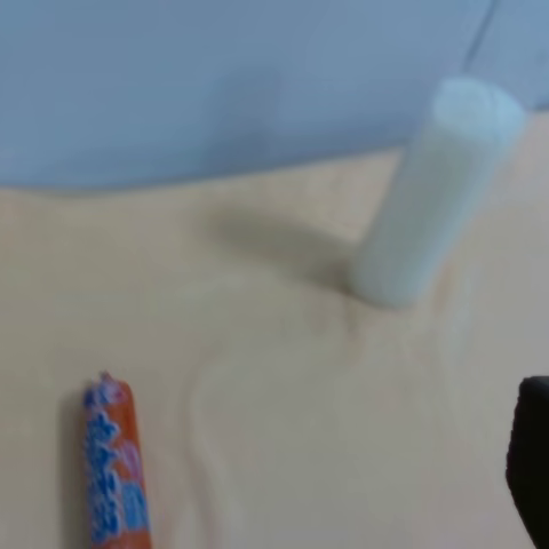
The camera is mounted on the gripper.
finger alignment to the cylinder at (471,128) = right: 128 mm, up: 3 mm
